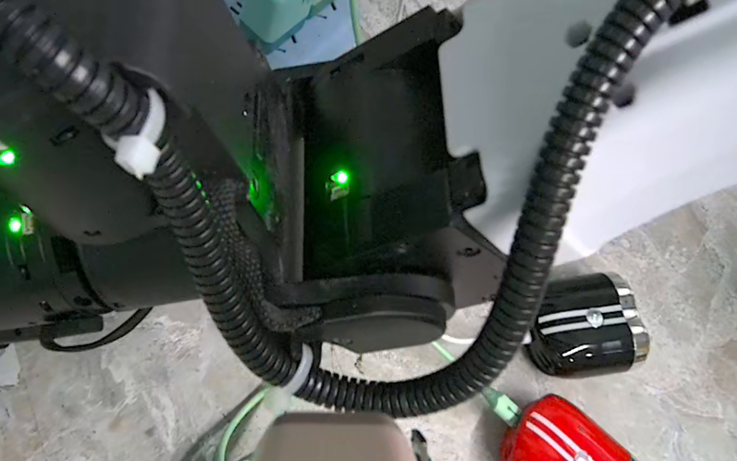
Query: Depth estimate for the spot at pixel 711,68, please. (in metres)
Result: 0.125 m
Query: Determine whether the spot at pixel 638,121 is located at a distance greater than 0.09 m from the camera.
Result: yes
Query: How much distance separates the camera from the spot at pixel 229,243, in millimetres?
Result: 151 mm
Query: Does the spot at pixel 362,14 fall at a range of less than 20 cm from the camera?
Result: no
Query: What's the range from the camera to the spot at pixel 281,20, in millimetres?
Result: 366 mm
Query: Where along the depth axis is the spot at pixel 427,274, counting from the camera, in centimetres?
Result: 16.7 cm
